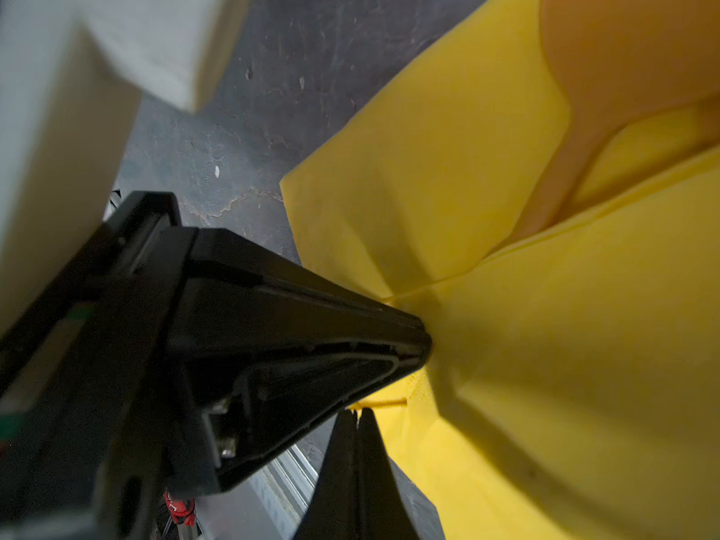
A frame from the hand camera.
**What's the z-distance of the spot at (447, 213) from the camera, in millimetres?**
The depth is 96 mm.

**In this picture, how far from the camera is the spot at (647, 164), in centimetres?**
Close to 6.1 cm.

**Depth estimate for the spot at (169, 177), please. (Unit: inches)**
Maybe 10.9 in.

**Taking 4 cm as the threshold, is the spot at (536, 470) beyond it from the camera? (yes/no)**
Yes.

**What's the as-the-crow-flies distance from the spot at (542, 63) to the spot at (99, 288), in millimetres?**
Straight line: 113 mm.

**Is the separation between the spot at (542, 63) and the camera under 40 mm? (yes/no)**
No.

